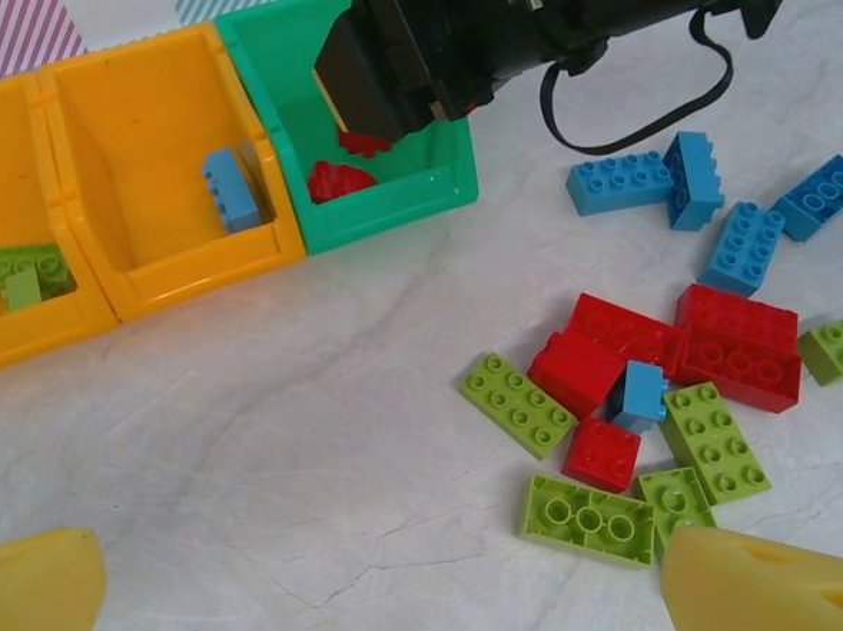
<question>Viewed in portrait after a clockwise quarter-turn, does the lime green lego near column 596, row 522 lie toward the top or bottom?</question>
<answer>Bottom</answer>
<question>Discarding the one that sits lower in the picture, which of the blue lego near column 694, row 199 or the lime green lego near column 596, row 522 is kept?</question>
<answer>The blue lego</answer>
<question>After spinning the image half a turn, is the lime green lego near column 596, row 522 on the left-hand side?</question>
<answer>Yes</answer>
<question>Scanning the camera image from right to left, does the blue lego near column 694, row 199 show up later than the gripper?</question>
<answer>No</answer>
